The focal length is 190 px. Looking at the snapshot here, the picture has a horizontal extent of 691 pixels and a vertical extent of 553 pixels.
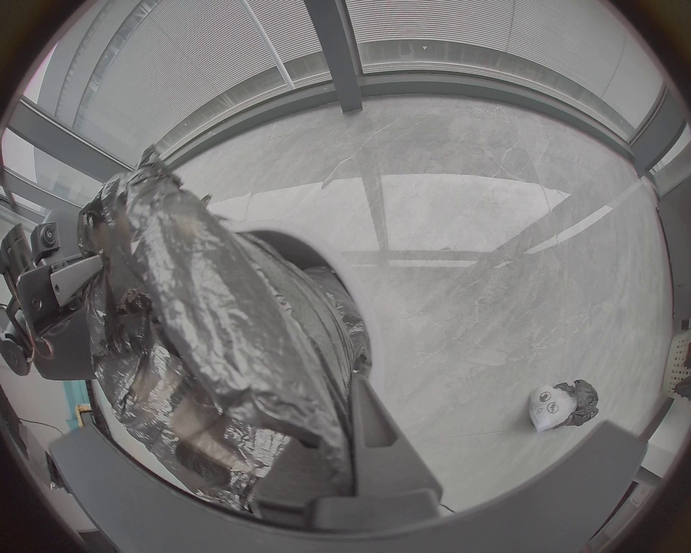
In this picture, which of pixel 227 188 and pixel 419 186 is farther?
pixel 227 188

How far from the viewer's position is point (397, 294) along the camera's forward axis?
348mm

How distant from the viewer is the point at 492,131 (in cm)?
34.2

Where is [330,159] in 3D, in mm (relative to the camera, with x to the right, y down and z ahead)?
(-38, -305, 440)

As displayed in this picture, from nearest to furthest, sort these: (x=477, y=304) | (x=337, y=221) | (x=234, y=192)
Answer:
(x=477, y=304) < (x=337, y=221) < (x=234, y=192)

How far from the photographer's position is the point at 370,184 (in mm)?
398

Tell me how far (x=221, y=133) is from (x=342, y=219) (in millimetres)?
741

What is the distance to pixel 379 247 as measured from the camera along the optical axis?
37.0cm

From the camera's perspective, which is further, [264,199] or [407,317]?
[264,199]

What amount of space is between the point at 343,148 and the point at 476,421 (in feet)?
2.278

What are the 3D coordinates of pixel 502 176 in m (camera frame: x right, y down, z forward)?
(0.370, -0.234, 0.323)

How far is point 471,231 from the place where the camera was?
1.080ft

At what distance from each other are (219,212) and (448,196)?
0.647 metres

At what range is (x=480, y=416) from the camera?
256mm

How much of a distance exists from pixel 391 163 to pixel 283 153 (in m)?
0.330

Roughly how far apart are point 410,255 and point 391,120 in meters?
0.400

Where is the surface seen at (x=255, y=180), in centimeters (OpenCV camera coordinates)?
(-27.3, -29.2, 49.9)

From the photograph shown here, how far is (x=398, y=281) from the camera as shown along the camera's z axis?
35.1cm

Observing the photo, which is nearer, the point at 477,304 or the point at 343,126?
the point at 477,304

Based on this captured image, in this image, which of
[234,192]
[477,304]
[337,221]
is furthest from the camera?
[234,192]

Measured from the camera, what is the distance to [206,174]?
0.596 metres

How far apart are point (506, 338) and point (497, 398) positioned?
4.71 inches

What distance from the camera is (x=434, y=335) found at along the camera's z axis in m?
0.318
